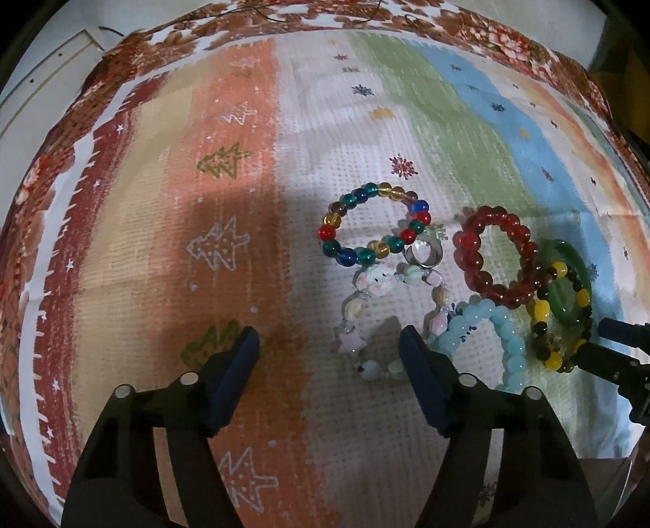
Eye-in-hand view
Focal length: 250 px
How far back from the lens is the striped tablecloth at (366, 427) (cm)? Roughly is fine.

10 centimeters

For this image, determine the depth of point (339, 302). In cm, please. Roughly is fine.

13 centimeters

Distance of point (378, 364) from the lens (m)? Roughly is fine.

0.11 meters

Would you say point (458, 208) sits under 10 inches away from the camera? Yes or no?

Yes

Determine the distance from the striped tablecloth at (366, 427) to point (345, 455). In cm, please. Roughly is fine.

2 centimeters

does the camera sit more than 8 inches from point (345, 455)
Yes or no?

No

